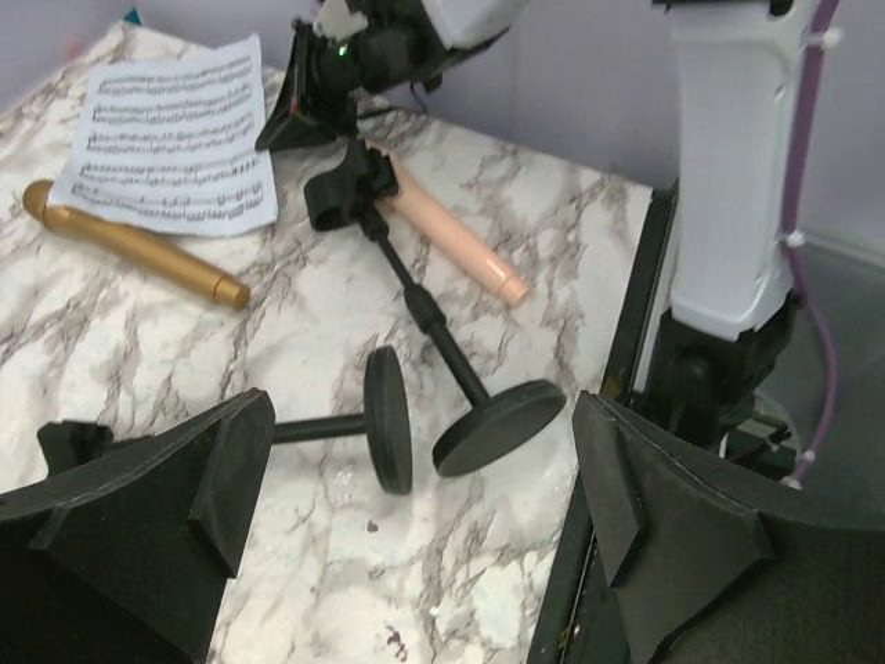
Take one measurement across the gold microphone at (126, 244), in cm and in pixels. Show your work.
Actual size ≈ 23.4 cm
Edge pixels: (24, 193), (244, 304)
Size in the image = √((244 − 24)² + (304 − 193)²) = 246 px
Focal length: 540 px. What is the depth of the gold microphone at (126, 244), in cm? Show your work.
Depth = focal length × actual size ÷ size in the image = 540 × 23.4 ÷ 246 = 51.4 cm
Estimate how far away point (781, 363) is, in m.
0.51
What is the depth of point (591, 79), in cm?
57.3
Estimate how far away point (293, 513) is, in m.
0.42
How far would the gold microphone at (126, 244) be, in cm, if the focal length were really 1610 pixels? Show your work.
Depth = focal length × actual size ÷ size in the image = 1610 × 23.4 ÷ 246 = 153.1 cm
